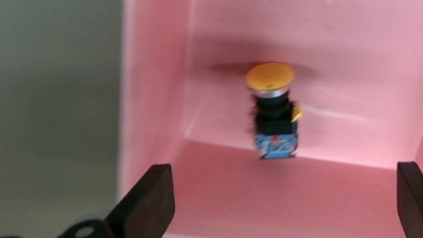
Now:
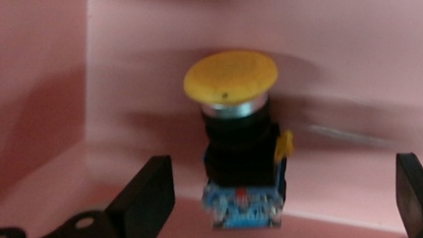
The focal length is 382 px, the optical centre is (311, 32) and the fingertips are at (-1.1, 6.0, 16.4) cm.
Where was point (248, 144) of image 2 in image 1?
[278, 112]
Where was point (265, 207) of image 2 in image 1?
[288, 145]
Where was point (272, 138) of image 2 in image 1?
[290, 109]
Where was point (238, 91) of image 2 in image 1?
[275, 84]
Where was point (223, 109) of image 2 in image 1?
[266, 93]
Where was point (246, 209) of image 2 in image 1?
[277, 148]
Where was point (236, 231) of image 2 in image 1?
[272, 160]
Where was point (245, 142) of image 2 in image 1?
[276, 111]
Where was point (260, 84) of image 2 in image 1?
[285, 80]
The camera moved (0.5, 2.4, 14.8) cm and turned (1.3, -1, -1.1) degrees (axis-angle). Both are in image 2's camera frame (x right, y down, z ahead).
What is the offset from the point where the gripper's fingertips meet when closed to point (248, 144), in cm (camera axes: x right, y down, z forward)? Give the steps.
In image 1: (278, 112)
Lens distortion: small
With the camera's turn undone = (278, 112) rotated by (-1.3, 1, 1.1) degrees = (283, 120)
Disparity in x = 283 - 248 = 35 px
Pixels from centre = 283 - 311 = -28 px
Depth = (focal length * move right - pixels from centre * move ahead) / disparity = (382 * 0.5 - (-28) * 14.8) / 35 = (191 - (-414.4)) / 35 = 605.4 / 35 = 17.3 cm
Right of the camera = (x - centre x) * depth / focal length = (248 - 311) * 17.3 / 382 = -2.9 cm
Down from the camera = (y - centre y) * depth / focal length = (144 - 32) * 17.3 / 382 = 5.1 cm
Offset = (right, down, depth) - fingertips = (-2.9, 5.1, 17.3) - (-1.1, 6.0, 16.4) = (-1.8, -0.9, 0.9) cm
Would closing now pinch that exact spot? maybe
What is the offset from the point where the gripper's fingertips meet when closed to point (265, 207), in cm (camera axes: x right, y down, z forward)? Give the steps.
In image 1: (288, 145)
Lens distortion: small
With the camera's turn undone = (288, 145) rotated by (-1.3, 1, 1.1) degrees = (292, 154)
Disparity in y = 154 - 207 = -53 px
Pixels from centre = 154 - 32 = 122 px
Depth = (focal length * move down - pixels from centre * move ahead) / disparity = (382 * 2.4 - 122 * 14.8) / (-53) = (916.8 - 1805.6) / (-53) = -888.8 / (-53) = 16.8 cm
Right of the camera = (x - centre x) * depth / focal length = (265 - 311) * 16.8 / 382 = -2.0 cm
Down from the camera = (y - centre y) * depth / focal length = (207 - 32) * 16.8 / 382 = 7.7 cm
Offset = (right, down, depth) - fingertips = (-2.0, 7.7, 16.8) - (-1.1, 6.0, 16.4) = (-0.9, 1.7, 0.4) cm
Would closing now pinch that exact spot? no
